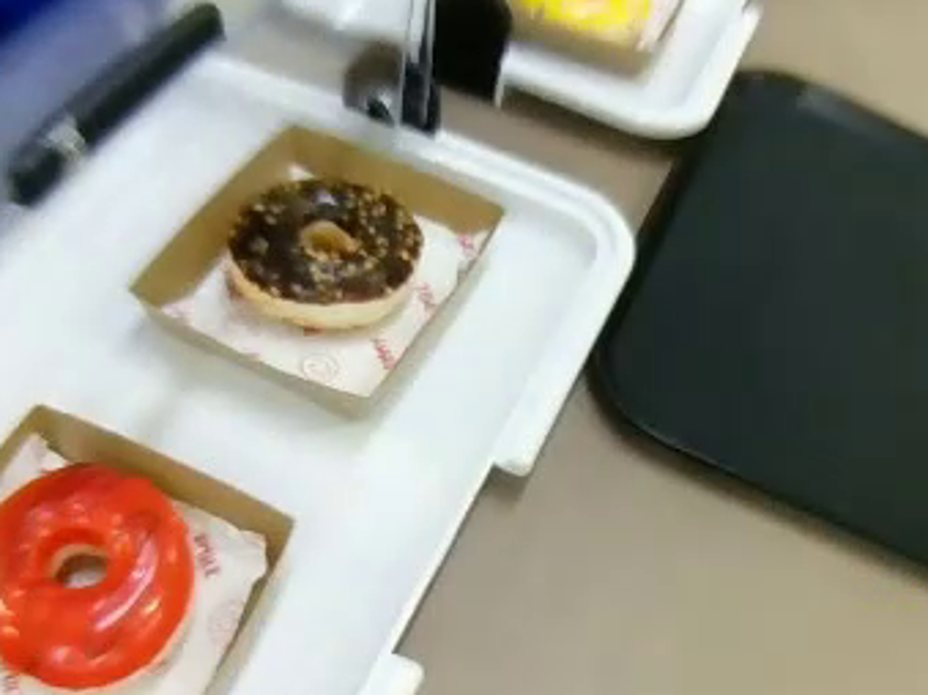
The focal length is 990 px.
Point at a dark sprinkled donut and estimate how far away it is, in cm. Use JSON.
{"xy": [316, 242], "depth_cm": 46.0}
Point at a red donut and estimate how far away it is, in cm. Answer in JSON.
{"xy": [58, 627], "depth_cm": 33.7}
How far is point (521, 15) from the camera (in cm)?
58.8
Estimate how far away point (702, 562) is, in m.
0.433
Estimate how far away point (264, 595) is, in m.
0.376
